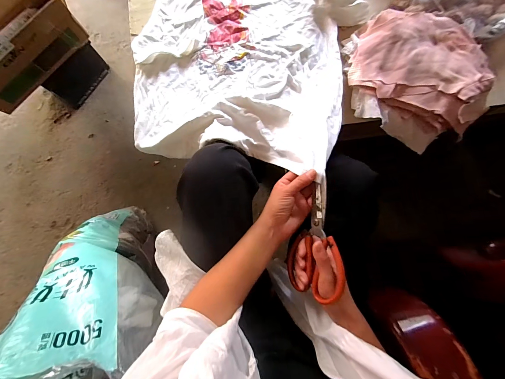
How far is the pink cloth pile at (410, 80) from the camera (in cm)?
49.7
